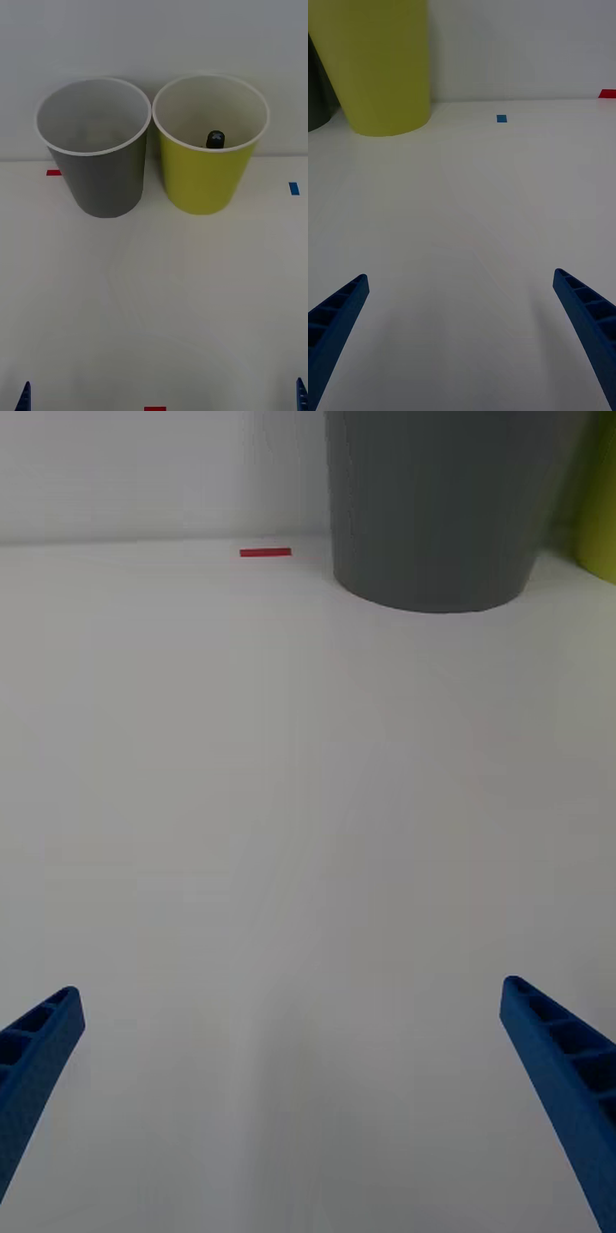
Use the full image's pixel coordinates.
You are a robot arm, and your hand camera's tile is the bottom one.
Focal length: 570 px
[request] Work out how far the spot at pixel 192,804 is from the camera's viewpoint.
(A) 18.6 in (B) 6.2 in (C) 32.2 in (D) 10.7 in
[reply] (D) 10.7 in
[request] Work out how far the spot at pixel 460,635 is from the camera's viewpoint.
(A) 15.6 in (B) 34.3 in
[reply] (A) 15.6 in
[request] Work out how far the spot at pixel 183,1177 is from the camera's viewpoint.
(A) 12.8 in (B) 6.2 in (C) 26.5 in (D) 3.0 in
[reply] (B) 6.2 in
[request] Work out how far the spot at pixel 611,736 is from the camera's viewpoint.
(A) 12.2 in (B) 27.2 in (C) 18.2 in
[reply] (A) 12.2 in
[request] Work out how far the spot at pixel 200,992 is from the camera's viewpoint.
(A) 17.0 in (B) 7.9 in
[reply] (B) 7.9 in
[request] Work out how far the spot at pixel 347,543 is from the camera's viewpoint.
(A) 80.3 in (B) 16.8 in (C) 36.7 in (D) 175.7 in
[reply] (B) 16.8 in
